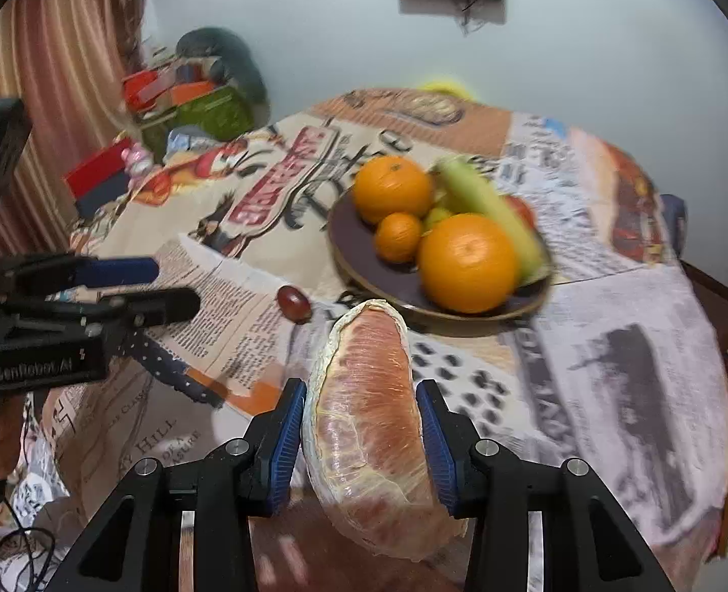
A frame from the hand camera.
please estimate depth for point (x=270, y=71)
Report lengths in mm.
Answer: 1199 mm
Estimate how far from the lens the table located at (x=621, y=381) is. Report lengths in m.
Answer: 0.164 m
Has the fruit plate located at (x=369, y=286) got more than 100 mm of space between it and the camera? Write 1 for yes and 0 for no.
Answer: 1
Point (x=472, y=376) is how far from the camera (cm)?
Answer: 17.8 cm
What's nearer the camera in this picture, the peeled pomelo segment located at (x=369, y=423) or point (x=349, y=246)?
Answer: the peeled pomelo segment located at (x=369, y=423)
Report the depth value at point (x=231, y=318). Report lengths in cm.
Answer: 21.1 cm
